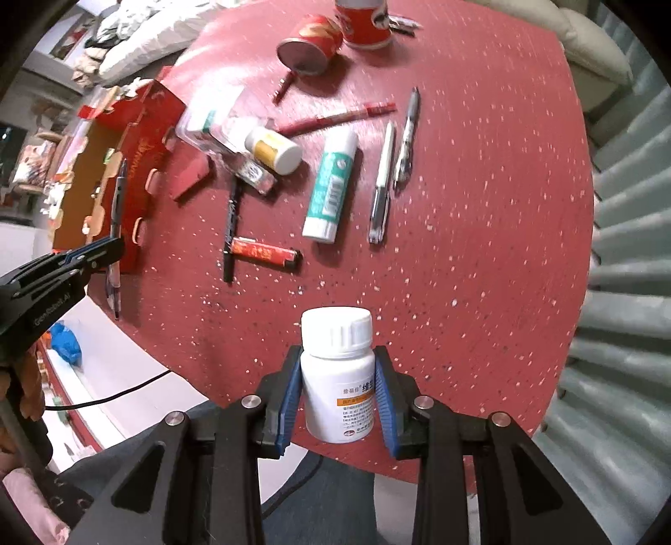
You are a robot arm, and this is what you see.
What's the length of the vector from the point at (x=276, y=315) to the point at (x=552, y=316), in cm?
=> About 29.4 cm.
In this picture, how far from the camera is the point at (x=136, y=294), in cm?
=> Somewhere near 31.1 cm.
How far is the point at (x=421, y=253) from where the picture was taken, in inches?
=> Close to 9.2 in.
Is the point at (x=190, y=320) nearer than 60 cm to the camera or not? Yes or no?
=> Yes
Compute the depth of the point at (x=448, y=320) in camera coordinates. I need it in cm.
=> The depth is 22.6 cm.
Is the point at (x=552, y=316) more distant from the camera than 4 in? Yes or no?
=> Yes
